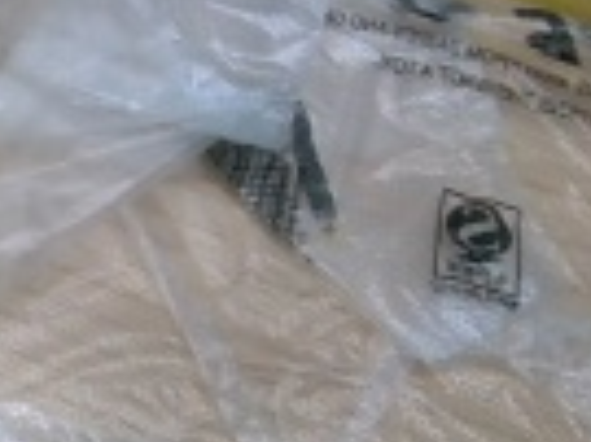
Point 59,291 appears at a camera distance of 14.6 cm.
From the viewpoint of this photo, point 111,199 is 15.5 cm away.
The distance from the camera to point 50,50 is 16.0 cm.
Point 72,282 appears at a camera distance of 14.8 cm.
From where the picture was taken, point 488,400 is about 15.7 cm away.
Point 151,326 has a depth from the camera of 14.8 cm.
